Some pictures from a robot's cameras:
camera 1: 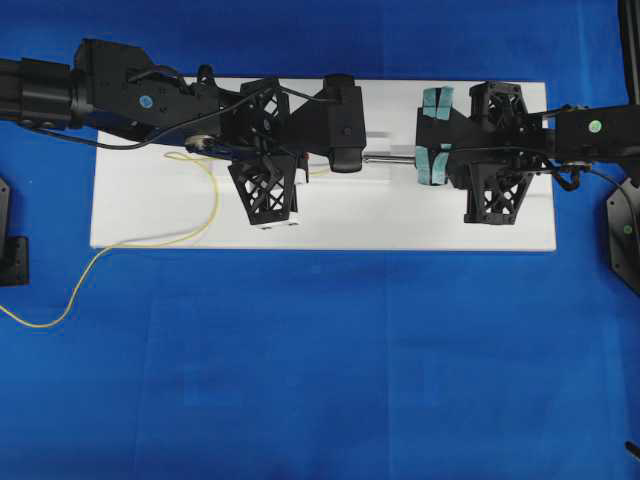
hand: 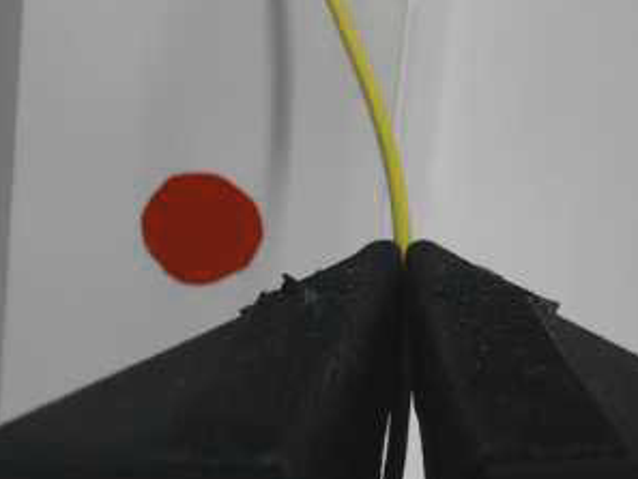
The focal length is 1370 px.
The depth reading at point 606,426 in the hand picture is 8.7 cm.
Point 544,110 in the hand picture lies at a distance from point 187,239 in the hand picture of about 5.5 cm.
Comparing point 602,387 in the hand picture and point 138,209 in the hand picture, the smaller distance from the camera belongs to point 602,387 in the hand picture.
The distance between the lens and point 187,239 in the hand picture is 19.2 cm.
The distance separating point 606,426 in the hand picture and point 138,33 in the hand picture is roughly 11.5 cm.
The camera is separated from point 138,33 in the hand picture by 18.6 cm.
